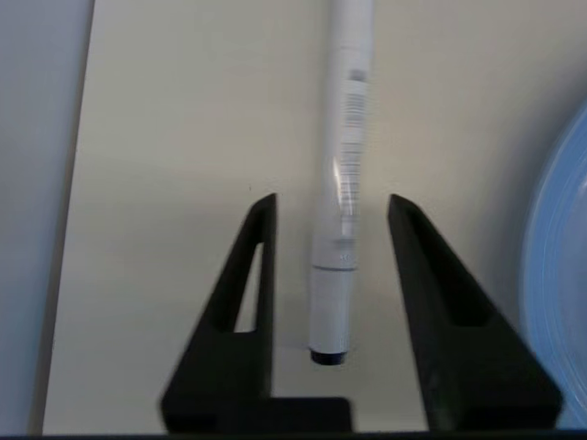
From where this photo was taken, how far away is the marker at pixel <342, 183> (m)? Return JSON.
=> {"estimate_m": 0.164}
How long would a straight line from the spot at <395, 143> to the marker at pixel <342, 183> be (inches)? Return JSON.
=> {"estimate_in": 1.2}
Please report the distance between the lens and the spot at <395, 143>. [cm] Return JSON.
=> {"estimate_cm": 16.7}
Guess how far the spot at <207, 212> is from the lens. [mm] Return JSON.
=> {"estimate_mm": 179}
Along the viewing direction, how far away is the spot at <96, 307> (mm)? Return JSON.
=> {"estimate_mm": 187}
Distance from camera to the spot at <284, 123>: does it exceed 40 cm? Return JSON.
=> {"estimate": false}
